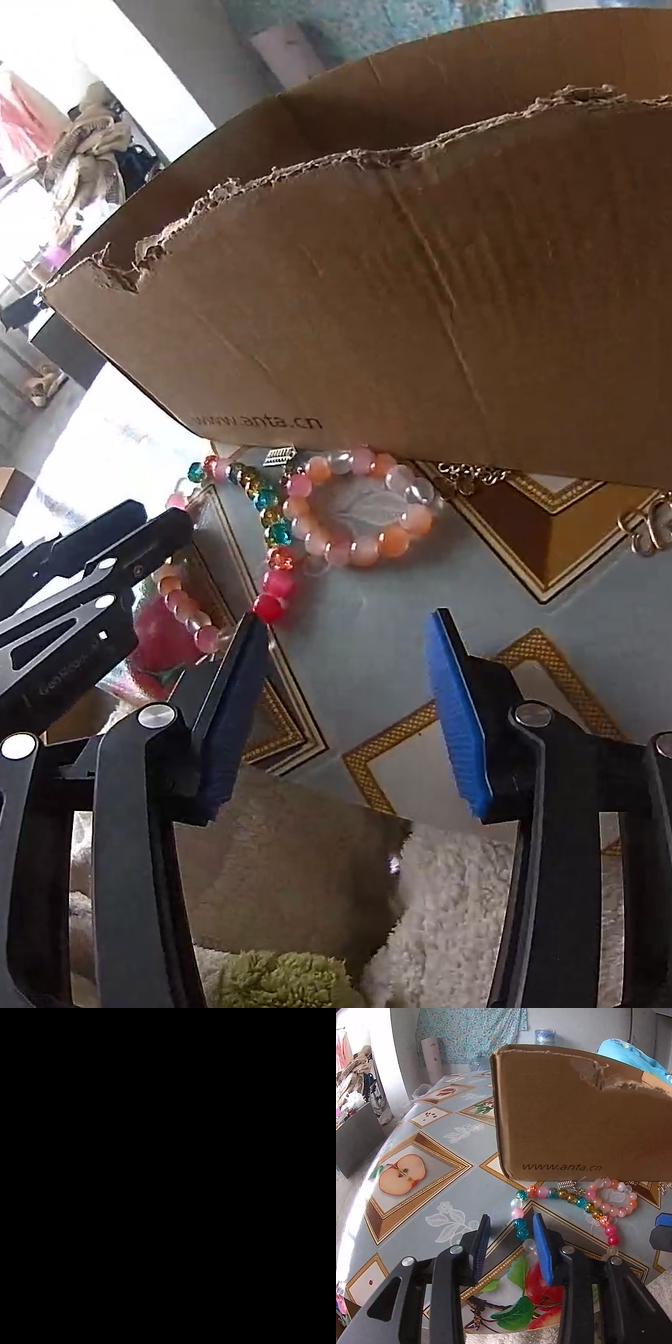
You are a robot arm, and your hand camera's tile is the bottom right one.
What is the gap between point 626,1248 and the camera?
3.94 inches

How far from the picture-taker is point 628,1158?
120mm

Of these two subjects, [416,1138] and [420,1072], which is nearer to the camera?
[416,1138]

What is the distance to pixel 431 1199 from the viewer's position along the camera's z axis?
0.482 ft

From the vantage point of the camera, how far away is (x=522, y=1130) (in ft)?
0.364

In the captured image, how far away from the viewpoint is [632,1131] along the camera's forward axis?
9.7 centimetres

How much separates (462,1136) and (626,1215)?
221 millimetres

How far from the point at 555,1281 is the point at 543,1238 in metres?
0.028

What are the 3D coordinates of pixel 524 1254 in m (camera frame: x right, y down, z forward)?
(0.015, 0.059, 0.111)

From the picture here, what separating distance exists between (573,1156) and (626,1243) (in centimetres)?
9.3

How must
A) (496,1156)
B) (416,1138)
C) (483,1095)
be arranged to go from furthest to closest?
(483,1095) > (416,1138) > (496,1156)

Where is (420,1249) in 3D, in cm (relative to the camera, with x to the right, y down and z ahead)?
(-7.1, 6.1, 11.3)

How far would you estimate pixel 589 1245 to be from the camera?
4.30 inches

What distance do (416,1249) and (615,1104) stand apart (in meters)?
0.190

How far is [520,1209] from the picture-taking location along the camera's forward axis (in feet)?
0.427

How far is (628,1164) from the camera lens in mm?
126

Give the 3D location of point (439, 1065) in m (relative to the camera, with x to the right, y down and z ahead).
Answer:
(-0.782, -1.320, 1.487)

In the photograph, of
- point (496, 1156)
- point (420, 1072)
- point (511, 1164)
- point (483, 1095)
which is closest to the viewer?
point (511, 1164)

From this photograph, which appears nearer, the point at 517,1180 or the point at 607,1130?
the point at 607,1130

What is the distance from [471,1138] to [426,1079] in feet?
6.647

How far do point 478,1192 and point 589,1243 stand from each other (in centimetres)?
10.9

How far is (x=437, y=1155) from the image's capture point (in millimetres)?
190

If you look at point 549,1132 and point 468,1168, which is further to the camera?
point 468,1168
